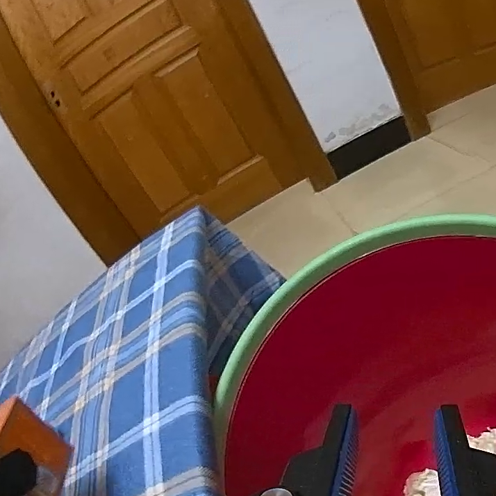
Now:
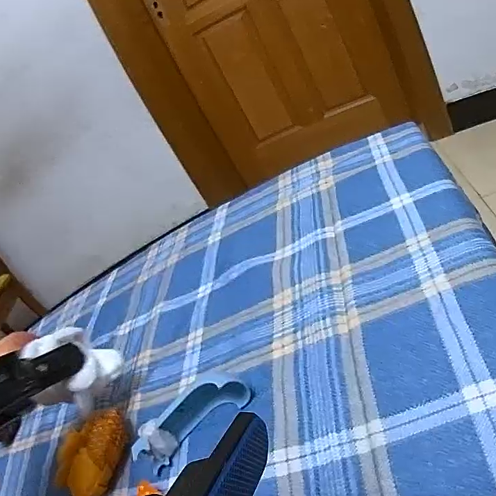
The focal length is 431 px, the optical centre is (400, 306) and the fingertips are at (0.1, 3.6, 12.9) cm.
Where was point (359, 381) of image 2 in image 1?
[104, 420]
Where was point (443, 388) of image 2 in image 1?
[136, 421]
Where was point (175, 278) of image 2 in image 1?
[41, 360]
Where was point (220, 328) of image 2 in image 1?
[56, 395]
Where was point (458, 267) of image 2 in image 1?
[167, 332]
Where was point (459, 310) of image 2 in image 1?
[157, 366]
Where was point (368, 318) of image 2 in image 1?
[118, 377]
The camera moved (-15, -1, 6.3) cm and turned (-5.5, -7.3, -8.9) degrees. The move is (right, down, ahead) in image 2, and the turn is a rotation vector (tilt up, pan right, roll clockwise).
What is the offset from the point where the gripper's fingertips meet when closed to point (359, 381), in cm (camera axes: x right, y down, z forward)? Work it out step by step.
Match in image 1: (104, 420)
Lens distortion: too large to triangulate
Depth by eye ≈ 18.7 cm
Right of the camera = (x − centre x) × depth / focal length = (359 − 400) × 18.7 / 431 = -1.8 cm
Down from the camera = (y − centre y) × depth / focal length = (381 − 306) × 18.7 / 431 = 3.3 cm
From the fingertips = (right, down, depth) − fingertips = (-1.8, 3.3, 18.7) − (0.1, 3.6, 12.9) = (-1.9, -0.3, 5.8) cm
Between the fingers? no
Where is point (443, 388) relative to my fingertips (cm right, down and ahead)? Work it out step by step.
Match in image 1: (136, 421)
Lens distortion: too large to triangulate
Depth by eye ≈ 17.0 cm
Right of the camera = (x − centre x) × depth / focal length = (443 − 400) × 17.0 / 431 = 1.7 cm
Down from the camera = (y − centre y) × depth / focal length = (388 − 306) × 17.0 / 431 = 3.2 cm
From the fingertips = (right, down, depth) − fingertips = (1.7, 3.2, 17.0) − (0.1, 3.6, 12.9) = (1.6, -0.4, 4.1) cm
Between the fingers? no
